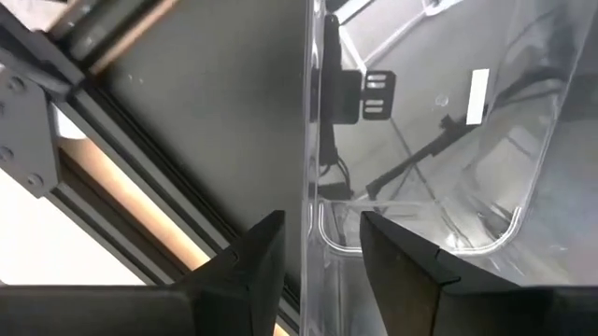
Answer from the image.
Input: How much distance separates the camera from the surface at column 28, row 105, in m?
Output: 0.159 metres.
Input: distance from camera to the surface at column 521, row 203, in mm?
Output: 205 millimetres.
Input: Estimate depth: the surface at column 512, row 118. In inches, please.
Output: 7.2 inches.
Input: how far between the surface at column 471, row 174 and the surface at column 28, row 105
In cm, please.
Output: 26.1 centimetres.
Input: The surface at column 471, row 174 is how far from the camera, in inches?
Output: 7.7 inches.
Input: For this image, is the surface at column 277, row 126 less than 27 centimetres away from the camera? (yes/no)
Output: Yes.
